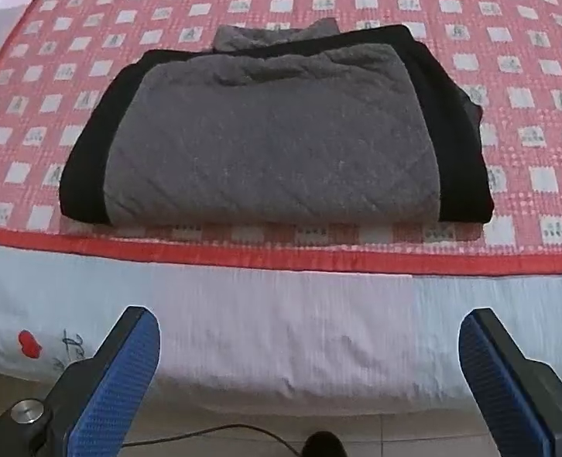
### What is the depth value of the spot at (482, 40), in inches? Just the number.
29.6

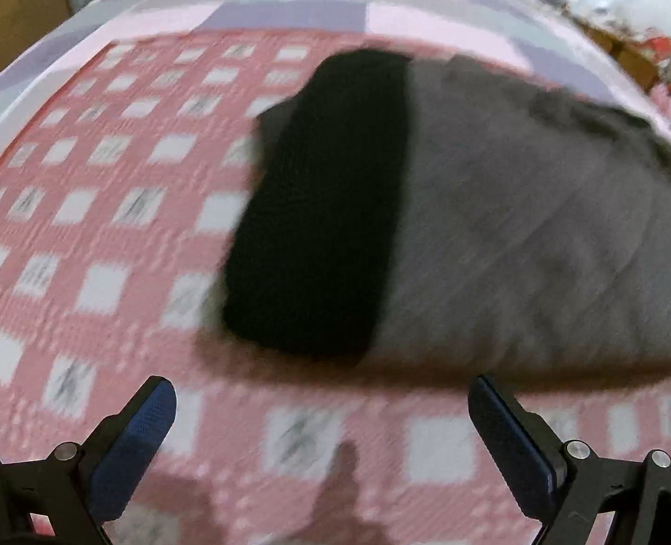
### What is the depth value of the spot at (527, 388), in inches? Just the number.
5.9

